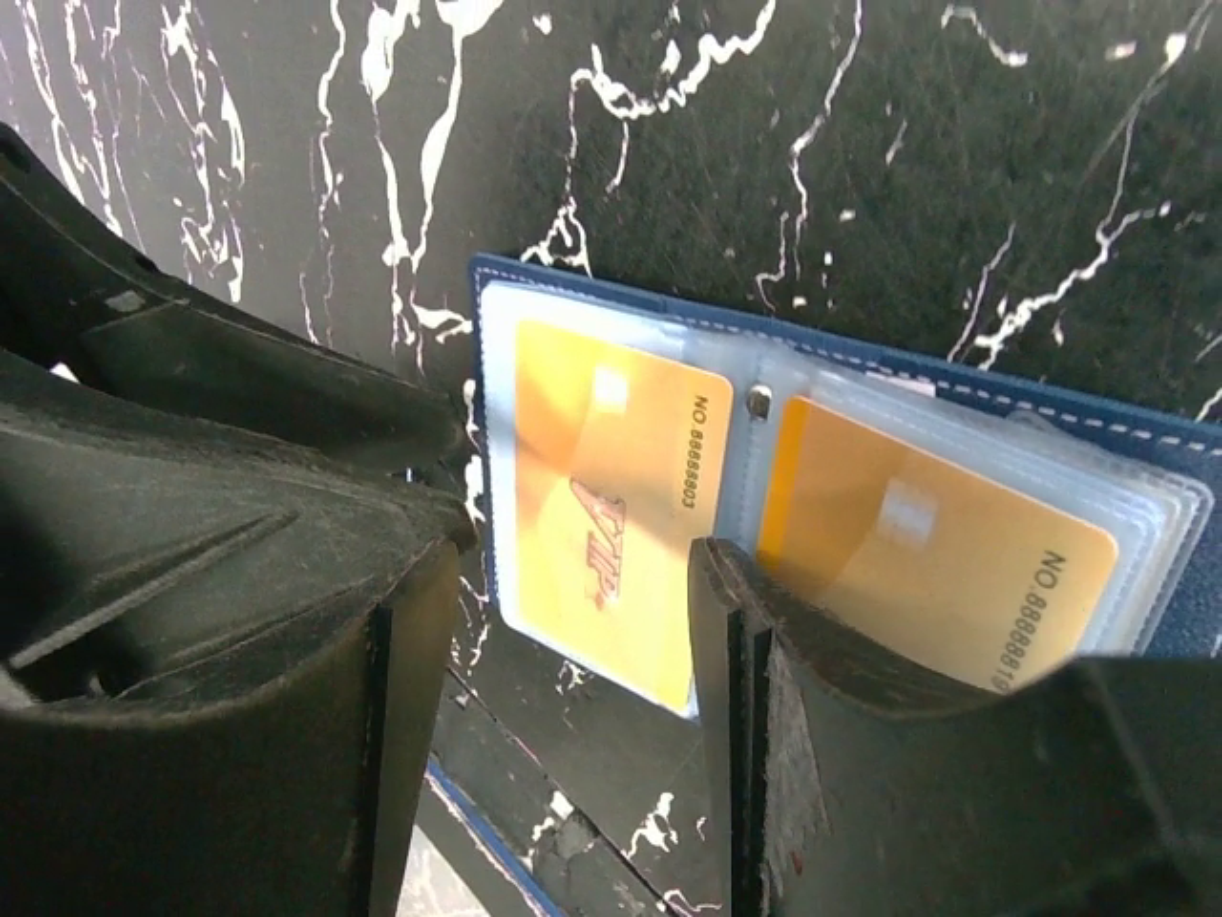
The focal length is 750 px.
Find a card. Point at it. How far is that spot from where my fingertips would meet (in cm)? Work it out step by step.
Where the fingertips would meet: pixel (571, 550), depth: about 14.9 cm
Card: pixel (951, 568), depth: about 11.4 cm
Ahead = object depth - fingertip depth = 11.4 - 14.9 = -3.5 cm
Right of the fingertips: about 6.0 cm
Down from the fingertips: about -0.1 cm
Total distance = sqrt(ahead^2 + right^2 + down^2) = sqrt((-3.5)^2 + 6.0^2 + (-0.1)^2) = 6.9 cm
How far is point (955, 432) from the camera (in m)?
0.110
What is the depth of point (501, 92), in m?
0.160
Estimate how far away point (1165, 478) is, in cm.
10.1
